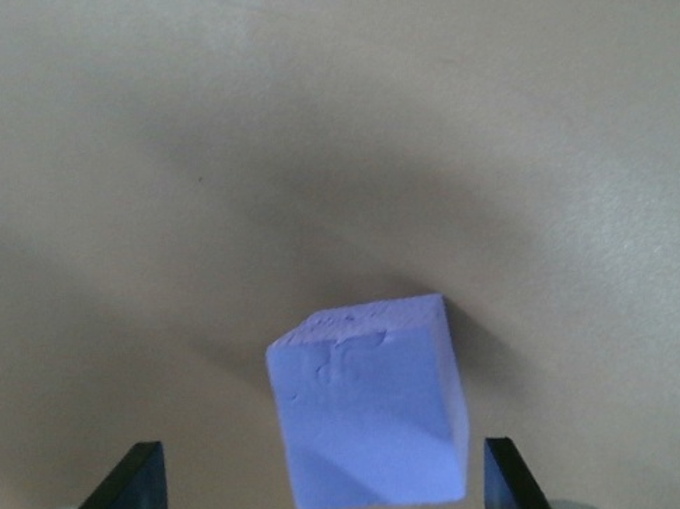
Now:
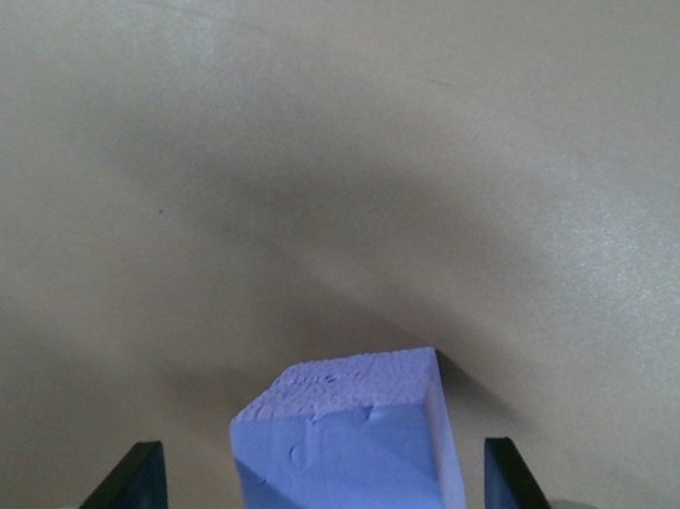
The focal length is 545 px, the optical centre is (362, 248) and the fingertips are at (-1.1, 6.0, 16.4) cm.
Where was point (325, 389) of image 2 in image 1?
[346, 324]
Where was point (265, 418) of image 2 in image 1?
[296, 344]
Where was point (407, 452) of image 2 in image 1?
[415, 369]
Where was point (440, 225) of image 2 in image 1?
[447, 186]
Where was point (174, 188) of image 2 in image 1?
[213, 158]
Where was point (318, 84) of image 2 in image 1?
[338, 64]
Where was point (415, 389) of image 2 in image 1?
[422, 318]
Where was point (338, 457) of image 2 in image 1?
[357, 376]
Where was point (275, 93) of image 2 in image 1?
[300, 72]
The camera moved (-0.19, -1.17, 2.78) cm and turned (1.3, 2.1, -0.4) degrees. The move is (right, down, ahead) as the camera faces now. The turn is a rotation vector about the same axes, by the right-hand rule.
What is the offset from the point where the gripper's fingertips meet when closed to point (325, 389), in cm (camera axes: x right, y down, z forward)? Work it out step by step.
Match in image 1: (346, 324)
Lens distortion: small
Without the rotation = (346, 324) rotated by (-1.3, -2.1, 0.4) degrees = (325, 337)
Shift in y = 337 - 389 = -52 px
Pixels from centre = 337 - 248 = 89 px
Depth = (focal length * move down - pixels from centre * move ahead) / shift = (545 * (-1.17) - 89 * 2.78) / (-52) = (-637.65 - 247.42) / (-52) = -885.07 / (-52) = 17.0 cm
Right of the camera = (x - centre x) * depth / focal length = (325 - 362) * 17.0 / 545 = -1.2 cm
Down from the camera = (y - centre y) * depth / focal length = (389 - 248) * 17.0 / 545 = 4.4 cm
From the fingertips = (right, down, depth) - fingertips = (-1.2, 4.4, 17.0) - (-1.1, 6.0, 16.4) = (-0.1, -1.6, 0.6) cm
If I closed now, would that point be between the fingertips? maybe
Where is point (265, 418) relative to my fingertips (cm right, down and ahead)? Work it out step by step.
Match in image 1: (296, 344)
Lens distortion: small
Without the rotation = (296, 344) rotated by (-1.3, -2.1, 0.4) degrees = (275, 357)
Shift in y = 357 - 418 = -61 px
Pixels from centre = 357 - 248 = 109 px
Depth = (focal length * move down - pixels from centre * move ahead) / shift = (545 * (-1.17) - 109 * 2.78) / (-61) = (-637.65 - 303.02) / (-61) = -940.67 / (-61) = 15.4 cm
Right of the camera = (x - centre x) * depth / focal length = (265 - 362) * 15.4 / 545 = -2.7 cm
Down from the camera = (y - centre y) * depth / focal length = (418 - 248) * 15.4 / 545 = 4.8 cm
From the fingertips = (right, down, depth) - fingertips = (-2.7, 4.8, 15.4) - (-1.1, 6.0, 16.4) = (-1.6, -1.2, -1.0) cm
If I closed now, would that point be between the fingertips? maybe
